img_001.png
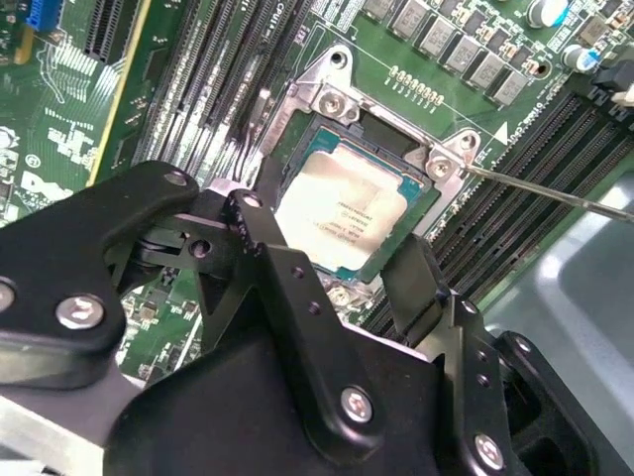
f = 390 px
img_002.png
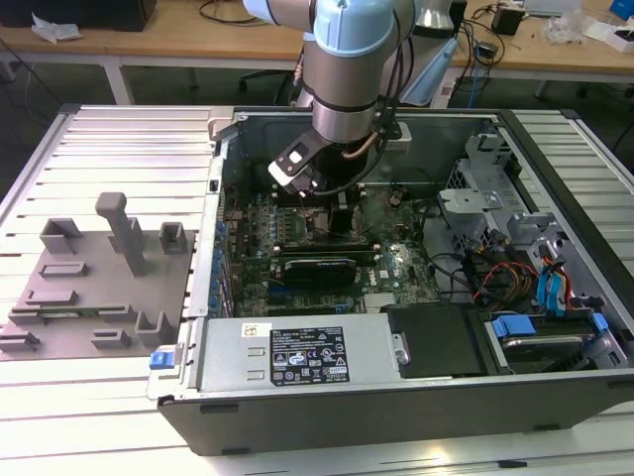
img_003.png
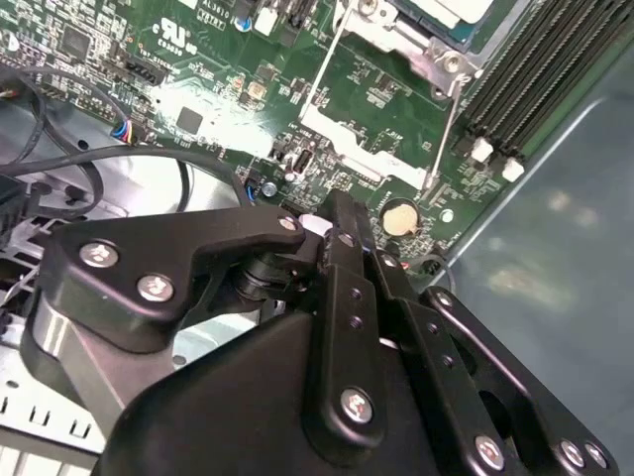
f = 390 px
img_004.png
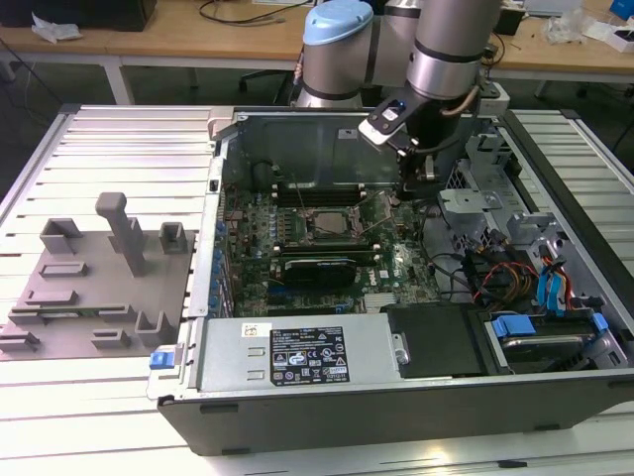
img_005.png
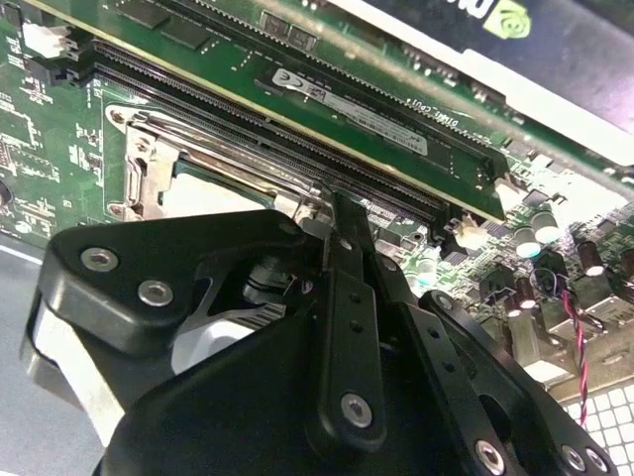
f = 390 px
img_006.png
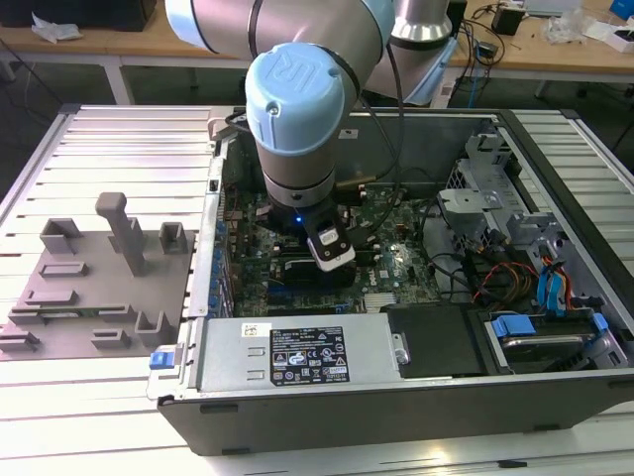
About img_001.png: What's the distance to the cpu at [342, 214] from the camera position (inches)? 6.0 in or so.
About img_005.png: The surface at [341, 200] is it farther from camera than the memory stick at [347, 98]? Yes
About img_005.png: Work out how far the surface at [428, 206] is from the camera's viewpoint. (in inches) 5.9 in from the camera.
